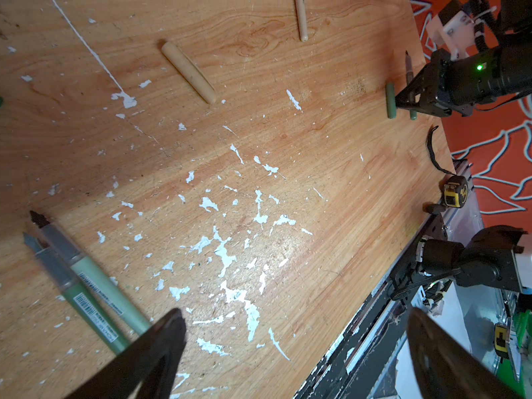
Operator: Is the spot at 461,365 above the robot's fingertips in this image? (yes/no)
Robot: no
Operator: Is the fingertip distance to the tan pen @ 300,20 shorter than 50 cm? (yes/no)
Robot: yes
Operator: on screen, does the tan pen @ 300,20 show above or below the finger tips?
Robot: above
